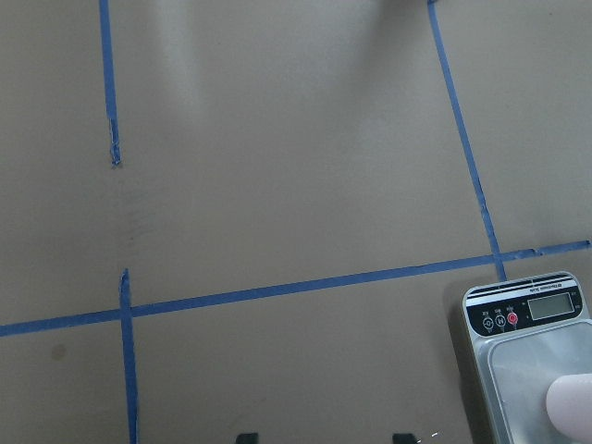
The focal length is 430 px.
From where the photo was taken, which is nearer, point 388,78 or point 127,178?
point 127,178

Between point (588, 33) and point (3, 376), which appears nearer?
point (3, 376)

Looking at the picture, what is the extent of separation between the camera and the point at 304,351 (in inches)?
16.73

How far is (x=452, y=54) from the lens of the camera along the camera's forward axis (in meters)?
0.547

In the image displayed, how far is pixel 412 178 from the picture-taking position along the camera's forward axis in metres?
0.494

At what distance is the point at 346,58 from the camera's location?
51.6 cm

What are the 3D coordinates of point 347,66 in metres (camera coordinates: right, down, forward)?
(0.061, -0.189, 0.514)

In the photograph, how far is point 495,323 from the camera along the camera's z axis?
0.449m

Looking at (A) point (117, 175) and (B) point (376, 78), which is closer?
(A) point (117, 175)

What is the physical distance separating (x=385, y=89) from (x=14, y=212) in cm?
41.7

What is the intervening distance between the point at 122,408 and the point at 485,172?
462mm

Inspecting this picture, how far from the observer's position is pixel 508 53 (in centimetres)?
56.5

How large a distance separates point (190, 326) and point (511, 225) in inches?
14.84

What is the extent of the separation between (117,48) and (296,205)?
25.8 cm

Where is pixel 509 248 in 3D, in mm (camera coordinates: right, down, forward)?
(245, 27, 495)

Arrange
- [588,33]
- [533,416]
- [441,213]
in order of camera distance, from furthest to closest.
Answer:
[588,33], [441,213], [533,416]

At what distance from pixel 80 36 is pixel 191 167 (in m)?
0.189

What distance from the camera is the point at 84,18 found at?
18.34 inches

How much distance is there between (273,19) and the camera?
510 mm

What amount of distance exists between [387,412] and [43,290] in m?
0.347

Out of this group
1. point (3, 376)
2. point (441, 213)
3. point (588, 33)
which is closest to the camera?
point (3, 376)

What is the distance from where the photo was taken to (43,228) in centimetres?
40.7

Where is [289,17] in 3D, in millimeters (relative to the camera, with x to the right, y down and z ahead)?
(-8, -248, 515)
